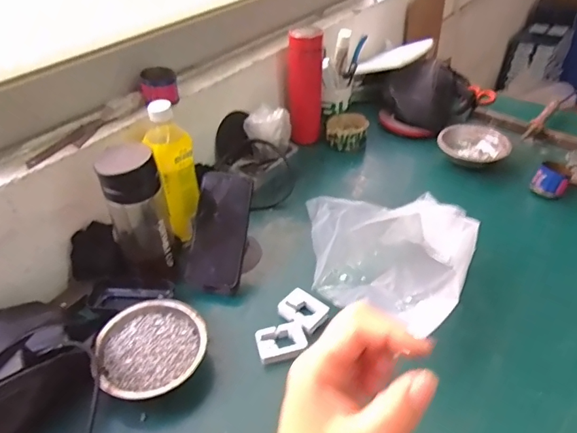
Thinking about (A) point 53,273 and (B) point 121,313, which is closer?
(B) point 121,313

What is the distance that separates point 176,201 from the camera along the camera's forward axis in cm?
69.2

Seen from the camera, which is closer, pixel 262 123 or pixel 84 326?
pixel 84 326

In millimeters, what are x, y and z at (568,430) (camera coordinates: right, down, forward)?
(302, 231, 493)

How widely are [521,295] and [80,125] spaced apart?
65.3 cm

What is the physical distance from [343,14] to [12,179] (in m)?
0.789

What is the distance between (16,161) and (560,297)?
0.741m

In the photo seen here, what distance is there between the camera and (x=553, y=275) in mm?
657

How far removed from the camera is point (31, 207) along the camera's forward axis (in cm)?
58.2

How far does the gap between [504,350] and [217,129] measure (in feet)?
1.855

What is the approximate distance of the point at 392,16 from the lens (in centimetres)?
121.2

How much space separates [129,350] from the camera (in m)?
0.538

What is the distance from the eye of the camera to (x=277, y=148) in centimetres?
83.4

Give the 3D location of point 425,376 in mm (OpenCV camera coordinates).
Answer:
(70, 81, 232)

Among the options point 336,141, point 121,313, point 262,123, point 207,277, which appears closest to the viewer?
point 121,313

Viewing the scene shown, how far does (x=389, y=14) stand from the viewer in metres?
1.195

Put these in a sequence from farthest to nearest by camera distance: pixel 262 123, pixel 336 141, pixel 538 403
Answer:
pixel 336 141, pixel 262 123, pixel 538 403

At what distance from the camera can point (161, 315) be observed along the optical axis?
1.939ft

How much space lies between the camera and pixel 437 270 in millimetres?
687

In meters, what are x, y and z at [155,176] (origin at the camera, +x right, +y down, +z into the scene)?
(-0.164, -0.049, 0.564)

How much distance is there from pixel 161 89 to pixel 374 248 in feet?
1.297

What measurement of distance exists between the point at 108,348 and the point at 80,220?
0.198 metres

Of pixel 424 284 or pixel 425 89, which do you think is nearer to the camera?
pixel 424 284
